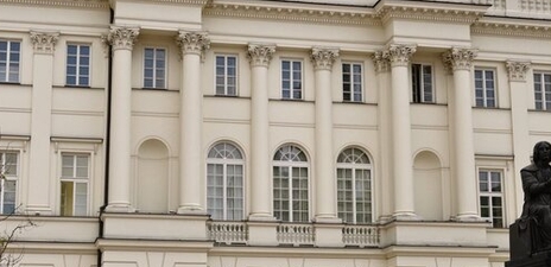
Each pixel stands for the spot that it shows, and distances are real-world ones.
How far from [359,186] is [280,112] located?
3.71 metres

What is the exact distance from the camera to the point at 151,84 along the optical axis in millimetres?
38476

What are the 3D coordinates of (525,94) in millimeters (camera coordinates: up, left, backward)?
(1403, -8937, -41700)

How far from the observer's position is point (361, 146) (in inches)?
1565

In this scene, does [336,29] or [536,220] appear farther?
[336,29]

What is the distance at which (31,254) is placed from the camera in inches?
1410

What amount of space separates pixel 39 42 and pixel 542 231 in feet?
73.5

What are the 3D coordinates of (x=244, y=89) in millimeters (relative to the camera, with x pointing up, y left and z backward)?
(1481, 1060, -39219)

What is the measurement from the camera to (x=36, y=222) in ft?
118

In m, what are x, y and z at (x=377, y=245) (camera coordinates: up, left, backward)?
(-3.68, -3.35, -38.59)

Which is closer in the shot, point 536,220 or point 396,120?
point 536,220

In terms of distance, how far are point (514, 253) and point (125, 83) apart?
63.2ft

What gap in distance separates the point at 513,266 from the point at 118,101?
19343 mm

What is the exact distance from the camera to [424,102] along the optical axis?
40555 mm

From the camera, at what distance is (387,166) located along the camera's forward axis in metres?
39.5

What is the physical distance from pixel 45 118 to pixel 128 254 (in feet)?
17.5

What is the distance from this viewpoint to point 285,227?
37929 mm

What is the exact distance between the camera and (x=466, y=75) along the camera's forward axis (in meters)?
40.0

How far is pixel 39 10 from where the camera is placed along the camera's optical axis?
38.0 meters

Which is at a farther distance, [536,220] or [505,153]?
[505,153]

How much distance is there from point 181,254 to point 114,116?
191 inches
